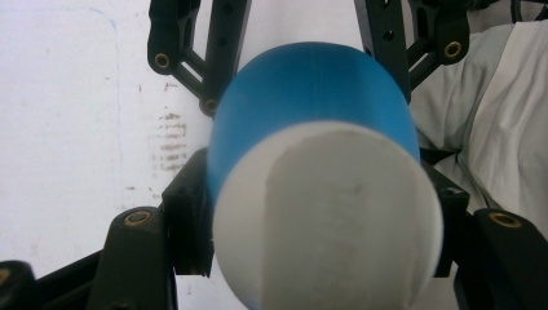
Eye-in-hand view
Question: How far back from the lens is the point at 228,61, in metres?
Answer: The camera is 0.082 m from the point at 228,61.

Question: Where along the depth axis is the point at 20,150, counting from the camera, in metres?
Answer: About 0.321 m.

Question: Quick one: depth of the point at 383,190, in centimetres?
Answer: I'd say 5.5 cm.

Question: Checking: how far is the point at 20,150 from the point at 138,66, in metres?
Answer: I'd say 0.173 m.

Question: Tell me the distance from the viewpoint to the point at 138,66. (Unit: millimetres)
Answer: It's 304 mm away.

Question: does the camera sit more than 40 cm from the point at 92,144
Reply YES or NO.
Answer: NO.

